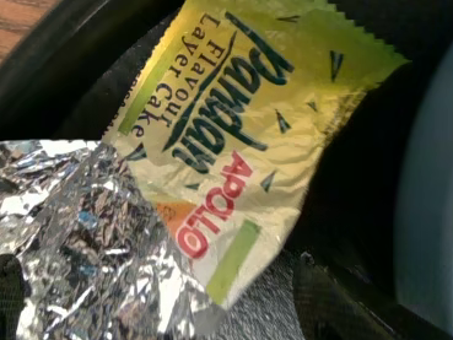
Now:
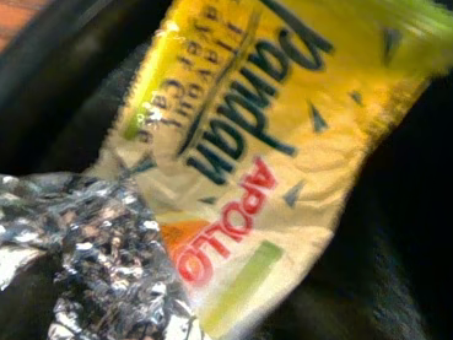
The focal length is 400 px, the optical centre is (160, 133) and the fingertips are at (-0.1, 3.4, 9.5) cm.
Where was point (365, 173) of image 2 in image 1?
[323, 163]
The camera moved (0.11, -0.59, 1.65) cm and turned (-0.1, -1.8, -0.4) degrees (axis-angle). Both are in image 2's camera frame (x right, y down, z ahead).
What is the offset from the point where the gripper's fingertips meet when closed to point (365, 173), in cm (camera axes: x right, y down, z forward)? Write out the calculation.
Same point in image 1: (323, 163)
Lens distortion: small
With the camera's turn undone = (323, 163) rotated by (0.1, 1.8, 0.4) degrees = (338, 164)
Parallax in x = 338 - 365 = -27 px
Pixels from centre = 338 - 160 = 178 px
Depth = (focal length * move right - pixels from centre * move ahead) / parallax = (400 * 0.11 - 178 * 1.65) / (-27) = (44 - 293.7) / (-27) = -249.7 / (-27) = 9.2 cm
Right of the camera = (x - centre x) * depth / focal length = (365 - 160) * 9.2 / 400 = 4.7 cm
Down from the camera = (y - centre y) * depth / focal length = (173 - 133) * 9.2 / 400 = 0.9 cm
Offset = (right, down, depth) - fingertips = (4.7, 0.9, 9.2) - (-0.1, 3.4, 9.5) = (4.8, -2.5, -0.3) cm
Between the fingers? no
